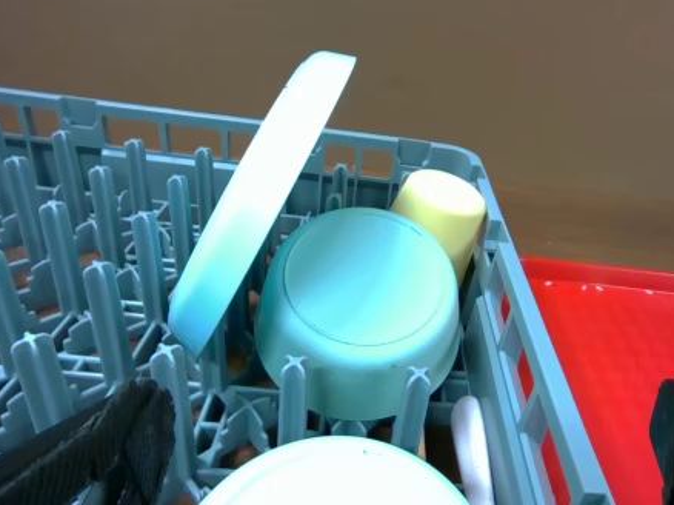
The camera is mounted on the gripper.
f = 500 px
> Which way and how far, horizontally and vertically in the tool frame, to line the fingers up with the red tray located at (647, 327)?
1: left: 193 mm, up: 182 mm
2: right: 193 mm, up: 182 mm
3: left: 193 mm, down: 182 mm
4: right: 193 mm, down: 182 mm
4
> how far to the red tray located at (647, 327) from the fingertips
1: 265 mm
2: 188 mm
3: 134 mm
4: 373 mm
4
